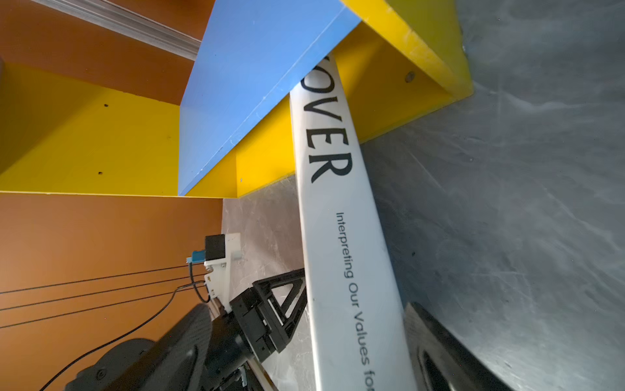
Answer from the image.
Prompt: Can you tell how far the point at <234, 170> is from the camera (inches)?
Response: around 22.6 in

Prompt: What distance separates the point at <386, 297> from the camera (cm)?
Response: around 9.5 cm

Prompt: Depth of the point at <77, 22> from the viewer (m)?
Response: around 0.527 m

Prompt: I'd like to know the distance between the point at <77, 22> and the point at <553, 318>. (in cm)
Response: around 92.5 cm

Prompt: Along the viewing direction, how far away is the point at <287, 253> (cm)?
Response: around 38.7 cm

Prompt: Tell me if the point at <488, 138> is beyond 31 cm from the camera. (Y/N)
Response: N

